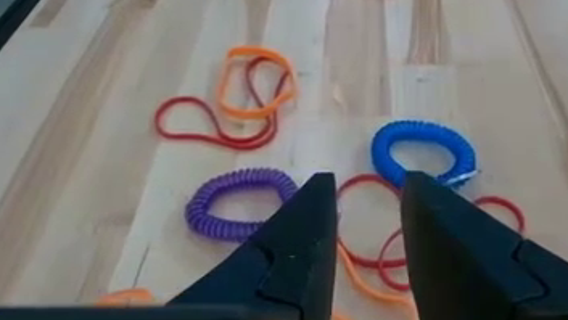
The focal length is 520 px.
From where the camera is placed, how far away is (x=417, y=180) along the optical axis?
3.94 inches

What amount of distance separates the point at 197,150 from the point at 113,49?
122 millimetres

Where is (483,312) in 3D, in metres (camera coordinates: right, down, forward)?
(0.026, 0.020, 0.068)

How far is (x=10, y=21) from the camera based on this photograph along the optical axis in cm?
40.4

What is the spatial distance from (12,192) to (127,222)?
0.071 m

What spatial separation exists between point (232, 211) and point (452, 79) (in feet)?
0.528

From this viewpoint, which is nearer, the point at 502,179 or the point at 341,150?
the point at 502,179

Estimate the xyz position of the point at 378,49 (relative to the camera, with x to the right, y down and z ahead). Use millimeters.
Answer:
(65, -75, 347)

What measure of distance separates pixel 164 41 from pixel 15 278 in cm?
18.5

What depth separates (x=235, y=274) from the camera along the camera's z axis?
0.221 ft

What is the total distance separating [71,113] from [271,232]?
0.937 feet

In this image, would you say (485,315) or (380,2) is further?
(380,2)

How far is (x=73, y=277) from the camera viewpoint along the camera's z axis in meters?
0.256

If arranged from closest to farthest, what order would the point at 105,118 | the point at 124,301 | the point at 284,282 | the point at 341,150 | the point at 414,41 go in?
the point at 284,282 < the point at 124,301 < the point at 341,150 < the point at 105,118 < the point at 414,41

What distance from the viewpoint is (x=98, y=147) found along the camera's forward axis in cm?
31.0

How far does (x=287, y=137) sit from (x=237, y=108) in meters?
0.038

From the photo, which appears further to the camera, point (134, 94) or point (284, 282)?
point (134, 94)

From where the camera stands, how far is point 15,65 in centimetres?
36.8

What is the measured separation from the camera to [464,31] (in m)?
0.353

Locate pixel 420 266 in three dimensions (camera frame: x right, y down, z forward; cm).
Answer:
(2.4, 1.9, 9.3)

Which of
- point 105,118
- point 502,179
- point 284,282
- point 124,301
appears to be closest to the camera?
point 284,282

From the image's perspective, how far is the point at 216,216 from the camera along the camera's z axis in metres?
0.270

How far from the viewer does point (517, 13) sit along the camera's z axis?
361 mm
